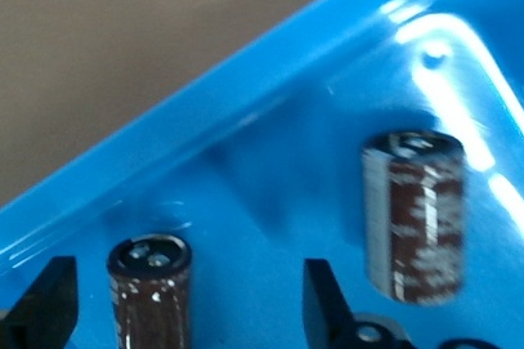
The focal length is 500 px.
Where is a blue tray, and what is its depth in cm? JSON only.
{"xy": [483, 35], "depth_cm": 14.8}
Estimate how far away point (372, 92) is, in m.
0.159
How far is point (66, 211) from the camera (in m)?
0.152
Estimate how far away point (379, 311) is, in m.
0.181
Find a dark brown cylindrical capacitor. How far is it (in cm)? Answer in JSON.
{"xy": [148, 267], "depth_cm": 16.3}
